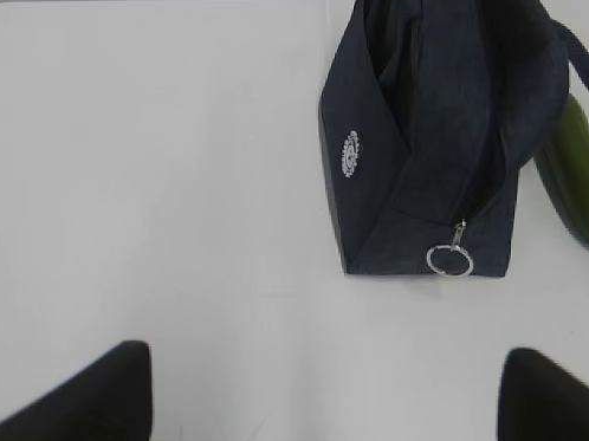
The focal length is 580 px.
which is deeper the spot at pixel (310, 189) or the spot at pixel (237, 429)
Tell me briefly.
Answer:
Farther: the spot at pixel (310, 189)
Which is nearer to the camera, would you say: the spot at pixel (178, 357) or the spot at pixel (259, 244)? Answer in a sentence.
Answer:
The spot at pixel (178, 357) is in front.
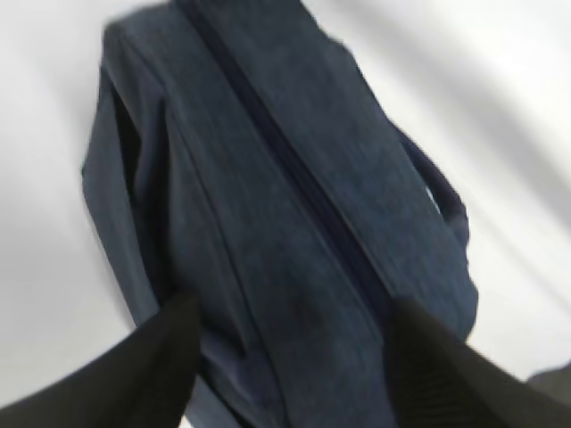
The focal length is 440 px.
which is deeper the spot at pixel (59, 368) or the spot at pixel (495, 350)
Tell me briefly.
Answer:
Farther: the spot at pixel (495, 350)
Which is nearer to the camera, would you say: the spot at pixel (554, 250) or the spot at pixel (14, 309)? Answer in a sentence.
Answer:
The spot at pixel (14, 309) is in front.
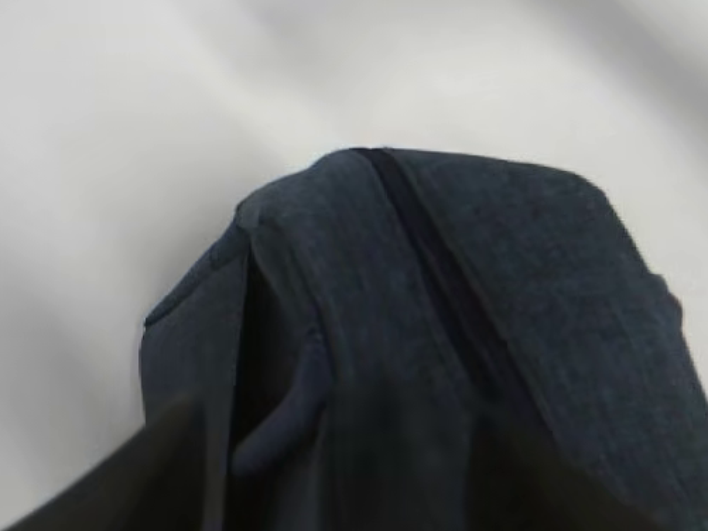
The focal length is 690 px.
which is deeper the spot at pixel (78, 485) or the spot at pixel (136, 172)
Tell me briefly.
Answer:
Farther: the spot at pixel (136, 172)
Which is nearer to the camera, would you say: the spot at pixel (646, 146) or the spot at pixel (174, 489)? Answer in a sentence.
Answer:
The spot at pixel (174, 489) is in front.
